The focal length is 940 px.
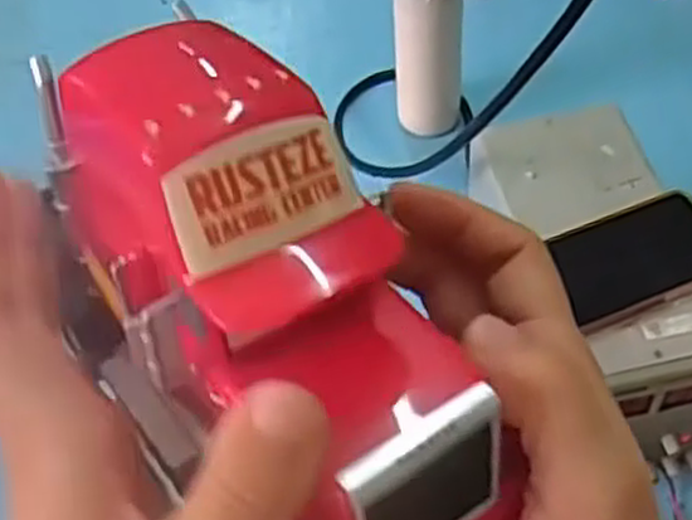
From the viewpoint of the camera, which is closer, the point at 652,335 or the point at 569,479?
the point at 569,479

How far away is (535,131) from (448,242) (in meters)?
0.52

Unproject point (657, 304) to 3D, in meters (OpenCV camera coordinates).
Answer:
(0.217, 0.031, 0.647)

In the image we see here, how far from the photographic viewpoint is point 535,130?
0.75 metres

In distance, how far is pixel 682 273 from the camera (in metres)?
0.67

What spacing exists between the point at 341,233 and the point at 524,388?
5.3cm

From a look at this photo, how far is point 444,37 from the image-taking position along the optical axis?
869 millimetres

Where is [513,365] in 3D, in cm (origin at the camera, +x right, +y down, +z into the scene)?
(3.8, 2.4, 20.9)

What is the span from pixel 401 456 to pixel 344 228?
0.05 meters

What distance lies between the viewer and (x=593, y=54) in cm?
111.2

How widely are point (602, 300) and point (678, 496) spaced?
0.17m

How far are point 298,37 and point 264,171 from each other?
94.5 cm

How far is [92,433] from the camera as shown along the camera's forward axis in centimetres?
20.7

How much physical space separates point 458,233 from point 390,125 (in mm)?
742

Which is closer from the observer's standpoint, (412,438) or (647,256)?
(412,438)

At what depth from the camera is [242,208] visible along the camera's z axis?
7.61 inches

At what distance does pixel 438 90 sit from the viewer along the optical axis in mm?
914

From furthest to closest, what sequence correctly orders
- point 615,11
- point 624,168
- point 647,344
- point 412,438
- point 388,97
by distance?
point 615,11 > point 388,97 > point 624,168 > point 647,344 > point 412,438

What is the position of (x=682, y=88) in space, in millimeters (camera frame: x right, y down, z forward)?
(392, -200, 1084)

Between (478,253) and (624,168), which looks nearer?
(478,253)

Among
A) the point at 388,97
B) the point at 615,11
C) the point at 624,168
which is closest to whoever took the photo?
the point at 624,168

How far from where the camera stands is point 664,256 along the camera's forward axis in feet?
2.22

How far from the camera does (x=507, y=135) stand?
750mm
